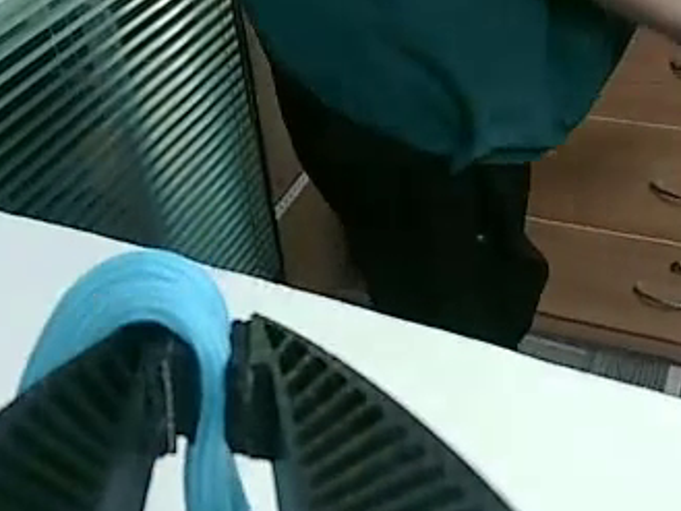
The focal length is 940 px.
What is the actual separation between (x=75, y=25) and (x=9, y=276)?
1.297 feet

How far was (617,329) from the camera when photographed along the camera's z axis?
5.048 feet

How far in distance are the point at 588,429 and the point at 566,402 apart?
19 mm

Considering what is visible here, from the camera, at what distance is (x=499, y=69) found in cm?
89.9

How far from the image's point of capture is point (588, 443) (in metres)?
0.501

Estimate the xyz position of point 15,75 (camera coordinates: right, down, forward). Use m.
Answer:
(-0.307, -0.170, 0.850)

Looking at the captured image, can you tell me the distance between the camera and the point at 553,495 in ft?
1.582

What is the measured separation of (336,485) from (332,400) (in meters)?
0.017

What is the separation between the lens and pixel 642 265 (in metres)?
1.445

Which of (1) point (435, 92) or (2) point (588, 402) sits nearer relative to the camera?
(2) point (588, 402)

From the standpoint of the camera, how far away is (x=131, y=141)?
3.349 ft

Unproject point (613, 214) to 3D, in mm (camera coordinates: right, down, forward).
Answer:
(390, -62, 1406)

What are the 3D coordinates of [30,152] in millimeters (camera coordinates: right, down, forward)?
(-306, -101, 893)

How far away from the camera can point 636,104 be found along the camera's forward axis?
1.281 meters

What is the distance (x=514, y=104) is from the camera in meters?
0.923

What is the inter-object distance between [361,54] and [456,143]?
0.431ft

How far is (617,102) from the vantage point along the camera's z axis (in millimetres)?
1291

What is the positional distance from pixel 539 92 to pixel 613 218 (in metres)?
0.533

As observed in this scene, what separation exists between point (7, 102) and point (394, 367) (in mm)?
503

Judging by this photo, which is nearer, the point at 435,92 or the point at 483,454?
the point at 483,454
